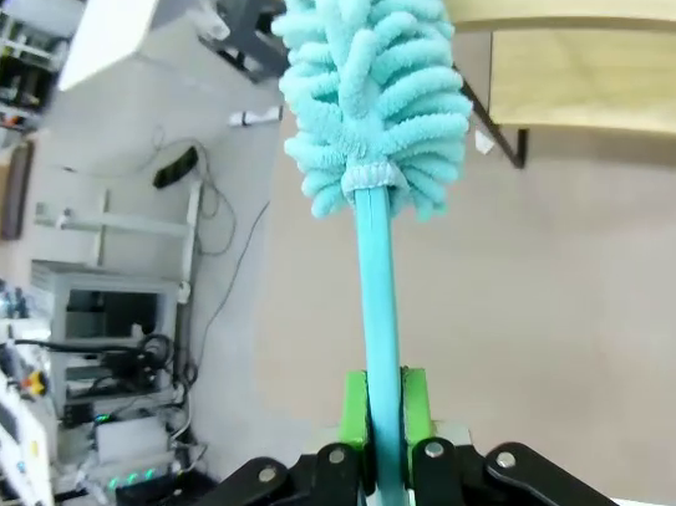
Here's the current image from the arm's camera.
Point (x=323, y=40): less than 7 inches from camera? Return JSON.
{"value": true}
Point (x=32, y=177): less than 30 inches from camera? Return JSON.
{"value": false}
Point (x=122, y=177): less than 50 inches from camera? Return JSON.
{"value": false}
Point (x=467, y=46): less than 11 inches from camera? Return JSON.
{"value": false}
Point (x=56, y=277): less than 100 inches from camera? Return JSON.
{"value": true}
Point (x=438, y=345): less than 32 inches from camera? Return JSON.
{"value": true}
